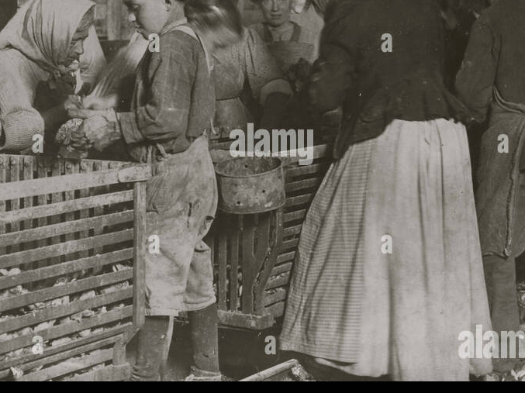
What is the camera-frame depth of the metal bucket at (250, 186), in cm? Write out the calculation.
Edge pixels: (218, 185), (285, 185)
True span across the view: about 29.3 cm
Span in the image = 285 - 218 = 67 px
Focal length: about 980 px
Distance from the camera = focal length * true span / span in the image = 980 * 29.3 / 67 = 428.6 cm
